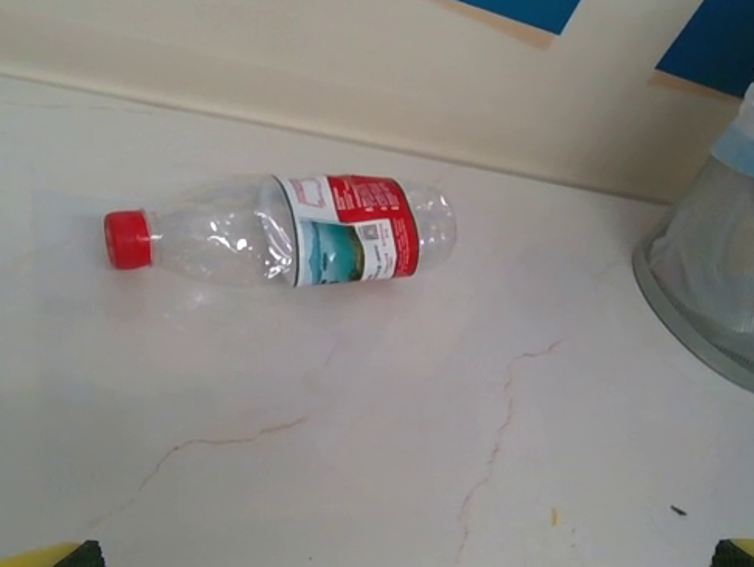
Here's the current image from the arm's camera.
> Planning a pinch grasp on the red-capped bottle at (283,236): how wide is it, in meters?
0.068
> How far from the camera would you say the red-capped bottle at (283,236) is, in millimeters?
357
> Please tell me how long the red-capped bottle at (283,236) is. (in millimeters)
218
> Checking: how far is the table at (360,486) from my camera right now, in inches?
12.7
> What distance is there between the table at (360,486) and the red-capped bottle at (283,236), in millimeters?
150
